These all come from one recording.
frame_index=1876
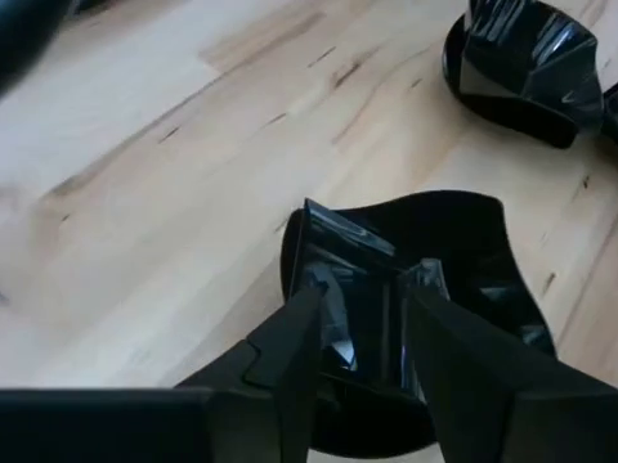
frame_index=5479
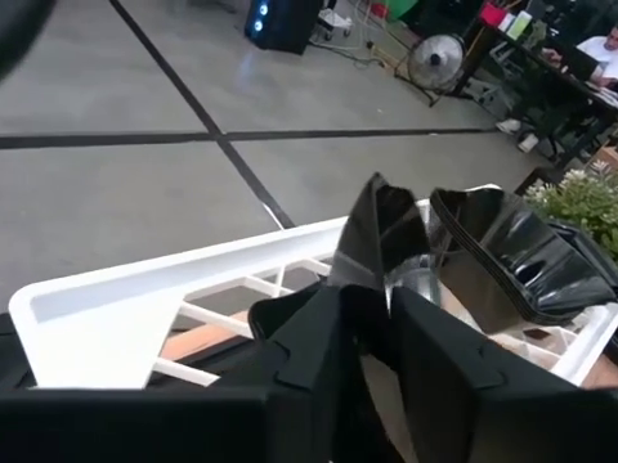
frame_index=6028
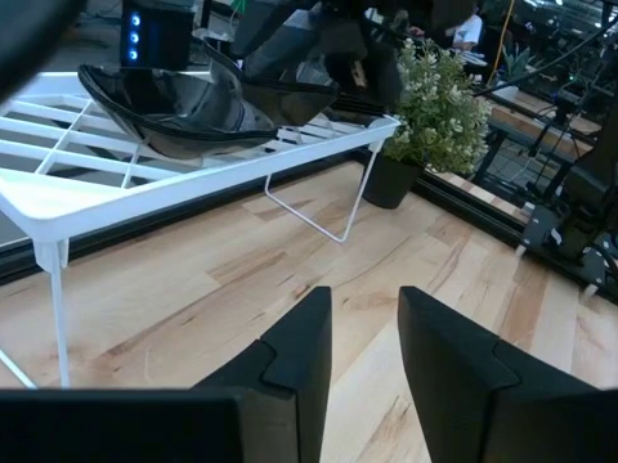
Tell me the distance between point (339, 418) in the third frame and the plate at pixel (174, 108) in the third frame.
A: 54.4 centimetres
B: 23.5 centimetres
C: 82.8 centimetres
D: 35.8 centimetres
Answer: B
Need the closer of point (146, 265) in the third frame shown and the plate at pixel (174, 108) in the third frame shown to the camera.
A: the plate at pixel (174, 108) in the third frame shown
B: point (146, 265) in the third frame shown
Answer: A
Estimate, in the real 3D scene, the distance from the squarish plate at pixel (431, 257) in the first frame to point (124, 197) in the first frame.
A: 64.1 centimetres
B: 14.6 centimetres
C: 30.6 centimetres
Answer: B
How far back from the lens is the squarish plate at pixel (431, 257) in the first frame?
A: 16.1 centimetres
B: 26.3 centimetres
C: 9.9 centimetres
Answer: A
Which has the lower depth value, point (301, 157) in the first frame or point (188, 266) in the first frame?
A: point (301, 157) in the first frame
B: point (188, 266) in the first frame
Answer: B
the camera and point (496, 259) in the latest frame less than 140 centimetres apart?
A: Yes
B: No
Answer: A
